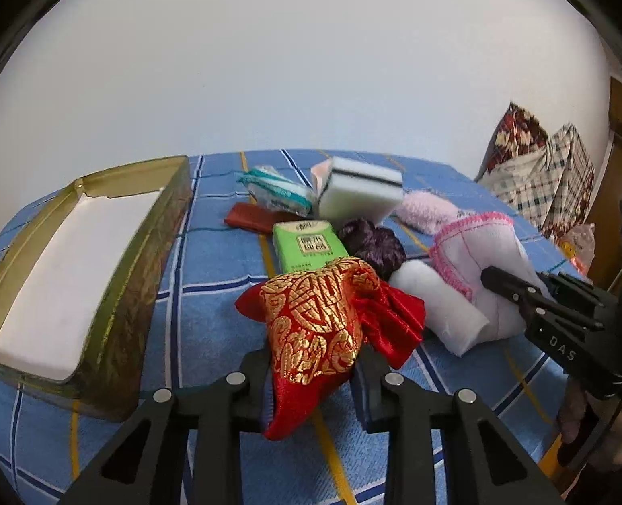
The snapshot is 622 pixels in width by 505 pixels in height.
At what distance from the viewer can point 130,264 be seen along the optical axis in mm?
112

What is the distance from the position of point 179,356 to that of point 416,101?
23.17 inches

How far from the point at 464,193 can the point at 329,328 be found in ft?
1.386

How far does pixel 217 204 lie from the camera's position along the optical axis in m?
0.249

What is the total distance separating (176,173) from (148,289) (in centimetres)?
12.1

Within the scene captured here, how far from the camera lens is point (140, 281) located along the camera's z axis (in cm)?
12.4

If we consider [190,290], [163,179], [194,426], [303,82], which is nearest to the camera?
[194,426]

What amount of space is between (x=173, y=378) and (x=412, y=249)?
219mm

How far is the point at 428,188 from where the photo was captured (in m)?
0.381

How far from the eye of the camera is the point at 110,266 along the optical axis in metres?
0.154

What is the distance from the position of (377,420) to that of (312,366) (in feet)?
0.110

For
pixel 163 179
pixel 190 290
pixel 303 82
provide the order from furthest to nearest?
pixel 303 82 → pixel 163 179 → pixel 190 290

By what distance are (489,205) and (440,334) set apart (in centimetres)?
34.9

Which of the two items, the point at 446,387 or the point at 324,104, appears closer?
the point at 446,387

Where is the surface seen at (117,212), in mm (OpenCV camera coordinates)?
(-217, -50, 213)

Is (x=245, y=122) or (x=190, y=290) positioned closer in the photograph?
(x=190, y=290)

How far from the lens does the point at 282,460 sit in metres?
0.080

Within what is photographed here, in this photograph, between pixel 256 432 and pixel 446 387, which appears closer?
pixel 256 432

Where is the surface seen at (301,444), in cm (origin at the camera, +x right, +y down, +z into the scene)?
(-0.4, 8.7, 8.7)

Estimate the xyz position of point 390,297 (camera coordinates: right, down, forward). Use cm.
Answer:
(4.2, 2.4, 12.5)

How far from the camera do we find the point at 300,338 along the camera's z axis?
93 mm

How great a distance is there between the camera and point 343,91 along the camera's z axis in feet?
1.327

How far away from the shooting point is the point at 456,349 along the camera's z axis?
0.129 metres
